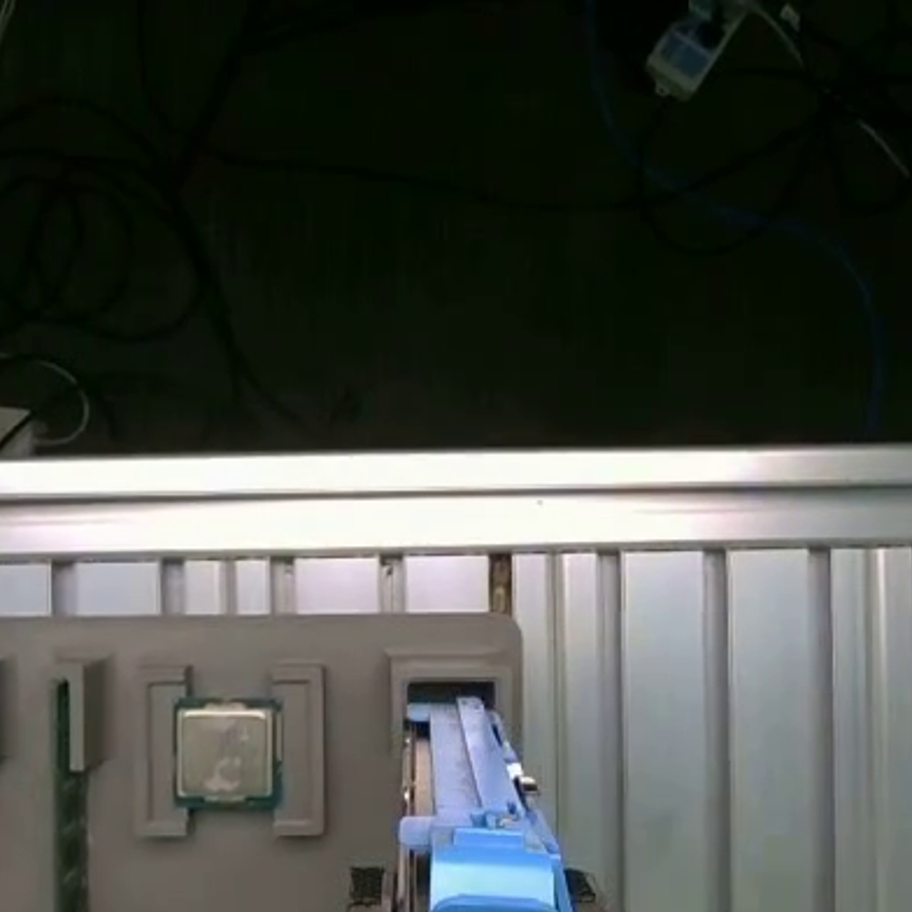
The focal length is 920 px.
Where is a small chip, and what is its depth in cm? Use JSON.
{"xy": [224, 736], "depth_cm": 31.5}
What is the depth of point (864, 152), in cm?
117.8
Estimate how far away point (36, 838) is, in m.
0.33
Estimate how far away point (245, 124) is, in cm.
115.3
